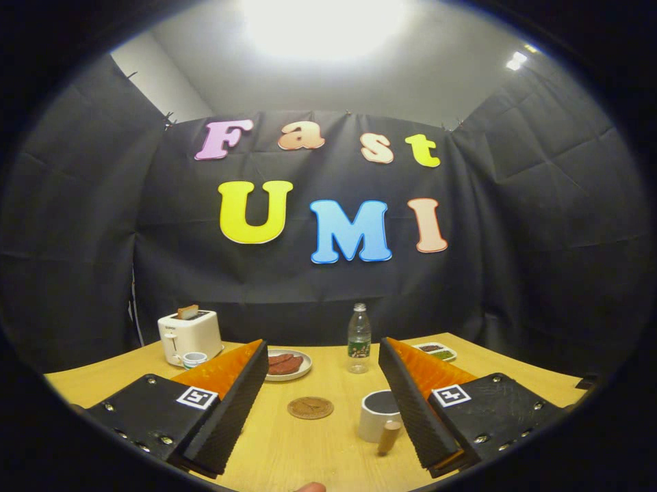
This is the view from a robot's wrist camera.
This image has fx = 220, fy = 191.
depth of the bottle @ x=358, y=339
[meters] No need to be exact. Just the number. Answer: 0.47
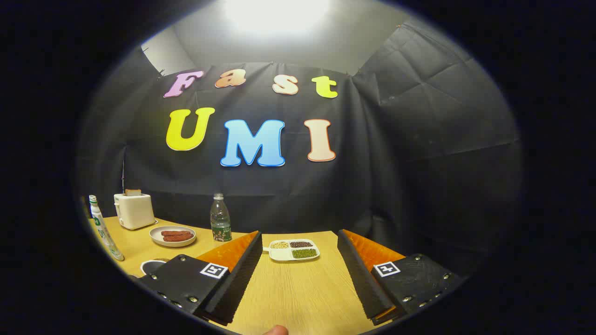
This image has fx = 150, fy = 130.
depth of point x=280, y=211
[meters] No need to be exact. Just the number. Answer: 0.74
